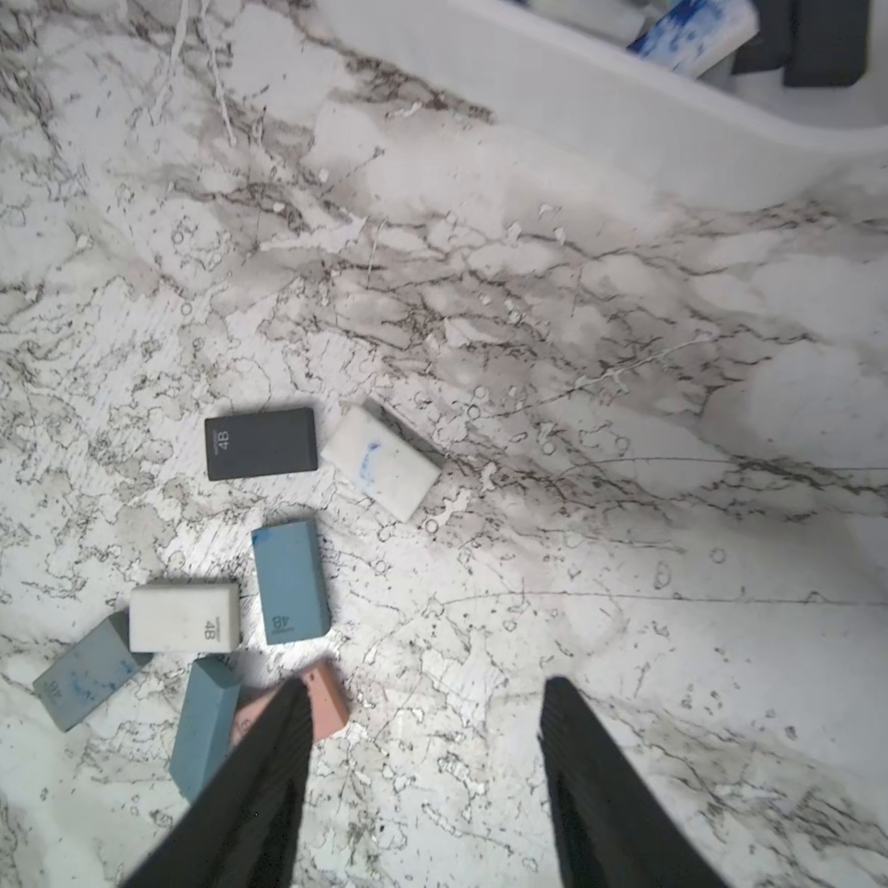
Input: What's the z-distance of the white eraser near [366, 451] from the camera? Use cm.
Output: 20.3 centimeters
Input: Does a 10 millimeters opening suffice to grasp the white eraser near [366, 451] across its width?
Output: No
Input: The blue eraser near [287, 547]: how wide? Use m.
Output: 0.027 meters
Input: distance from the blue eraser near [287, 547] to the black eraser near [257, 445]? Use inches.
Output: 1.6 inches
